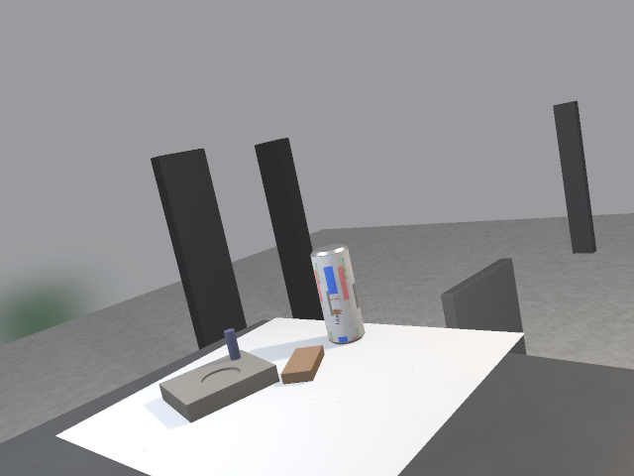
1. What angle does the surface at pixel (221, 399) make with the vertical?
0°
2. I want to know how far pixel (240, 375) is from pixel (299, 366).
7.4 cm
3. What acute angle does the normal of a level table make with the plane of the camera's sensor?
9°
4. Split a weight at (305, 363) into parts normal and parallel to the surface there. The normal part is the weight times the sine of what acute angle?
90°
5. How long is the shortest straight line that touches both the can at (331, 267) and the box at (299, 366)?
3.1 cm
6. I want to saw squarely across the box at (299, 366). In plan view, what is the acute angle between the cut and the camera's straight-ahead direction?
79°
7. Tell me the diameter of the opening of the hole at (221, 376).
5.0 cm
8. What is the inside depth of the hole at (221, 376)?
0.3 cm
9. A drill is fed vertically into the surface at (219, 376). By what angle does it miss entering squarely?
2°
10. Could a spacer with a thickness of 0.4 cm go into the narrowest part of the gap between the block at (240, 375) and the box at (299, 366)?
yes
